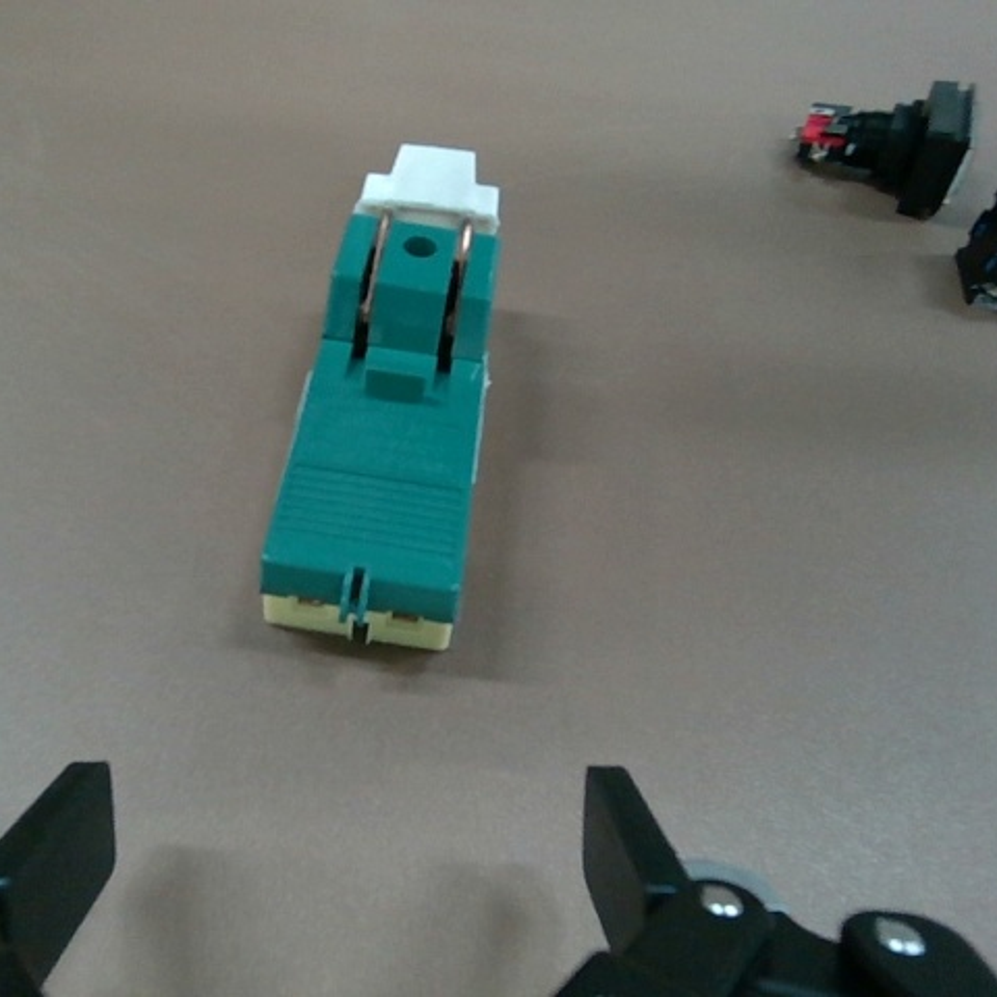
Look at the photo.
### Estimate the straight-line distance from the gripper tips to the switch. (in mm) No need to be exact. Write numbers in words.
Eighty millimetres

